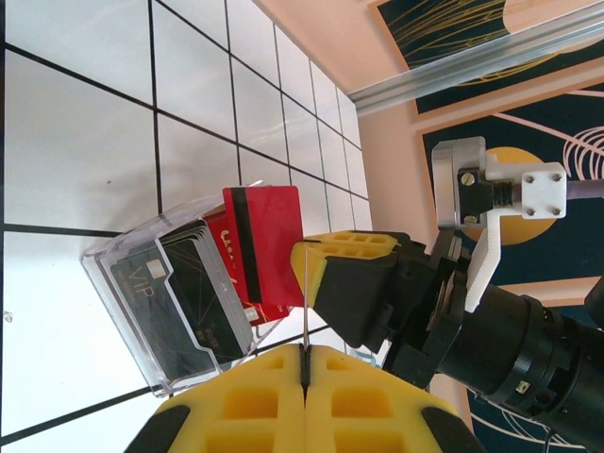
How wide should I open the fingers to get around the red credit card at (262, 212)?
41 mm
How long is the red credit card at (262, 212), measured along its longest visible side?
80 mm
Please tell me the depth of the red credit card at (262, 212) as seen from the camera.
246 mm
